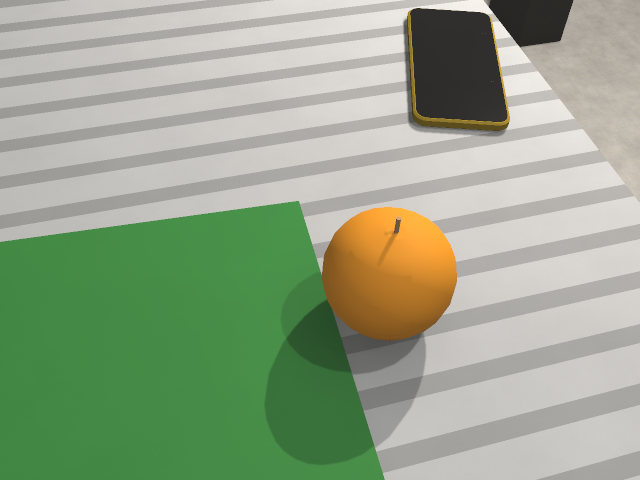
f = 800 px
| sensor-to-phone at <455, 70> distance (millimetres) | 619 |
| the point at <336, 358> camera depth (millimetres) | 445 |
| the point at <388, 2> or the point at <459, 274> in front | point at <459, 274> |
